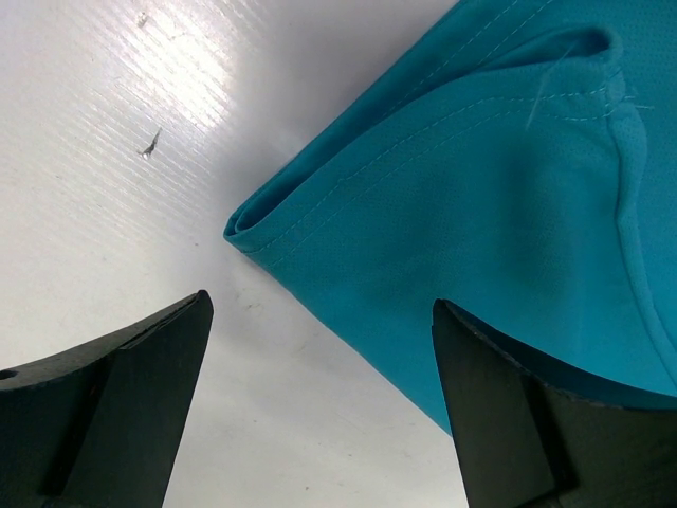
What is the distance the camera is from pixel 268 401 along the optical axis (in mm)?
228

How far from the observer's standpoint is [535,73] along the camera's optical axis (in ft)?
0.422

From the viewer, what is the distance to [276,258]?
0.552ft

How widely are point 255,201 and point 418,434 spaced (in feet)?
0.557

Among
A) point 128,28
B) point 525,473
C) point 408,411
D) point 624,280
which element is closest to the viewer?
point 525,473

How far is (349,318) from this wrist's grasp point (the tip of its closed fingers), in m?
0.040

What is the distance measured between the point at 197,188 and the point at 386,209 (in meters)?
0.072

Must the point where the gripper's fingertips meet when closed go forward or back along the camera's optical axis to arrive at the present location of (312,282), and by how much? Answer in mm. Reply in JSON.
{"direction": "forward", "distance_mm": 24}

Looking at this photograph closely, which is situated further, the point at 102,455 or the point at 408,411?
the point at 408,411

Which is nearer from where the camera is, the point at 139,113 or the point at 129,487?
the point at 129,487

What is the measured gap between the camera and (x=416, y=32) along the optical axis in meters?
0.126

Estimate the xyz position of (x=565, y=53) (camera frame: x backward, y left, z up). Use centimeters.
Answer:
(-12.5, -7.0, 6.2)

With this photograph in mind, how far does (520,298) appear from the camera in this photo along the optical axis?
18.0cm

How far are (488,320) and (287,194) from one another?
0.106 meters

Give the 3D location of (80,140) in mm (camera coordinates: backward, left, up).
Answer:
(-147, 92, 42)

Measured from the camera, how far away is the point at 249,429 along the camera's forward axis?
24.3 cm

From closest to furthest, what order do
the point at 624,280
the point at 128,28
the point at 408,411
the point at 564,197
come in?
1. the point at 128,28
2. the point at 564,197
3. the point at 624,280
4. the point at 408,411

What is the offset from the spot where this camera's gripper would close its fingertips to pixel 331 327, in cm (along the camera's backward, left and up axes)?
(-4.1, -0.3, -1.5)

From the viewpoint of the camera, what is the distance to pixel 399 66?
0.426ft

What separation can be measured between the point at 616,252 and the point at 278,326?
147mm

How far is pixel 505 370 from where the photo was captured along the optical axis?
86 millimetres

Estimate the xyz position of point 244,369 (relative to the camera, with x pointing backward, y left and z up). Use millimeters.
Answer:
(-213, 48, -58)

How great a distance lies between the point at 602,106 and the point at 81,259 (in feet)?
0.677

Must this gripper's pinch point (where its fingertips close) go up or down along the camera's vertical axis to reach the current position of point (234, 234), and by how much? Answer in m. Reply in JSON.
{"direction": "up", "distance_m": 0.026}

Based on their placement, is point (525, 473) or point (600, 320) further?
point (600, 320)

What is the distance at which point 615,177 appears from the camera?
5.78 inches

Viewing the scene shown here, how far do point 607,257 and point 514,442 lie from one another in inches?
4.72
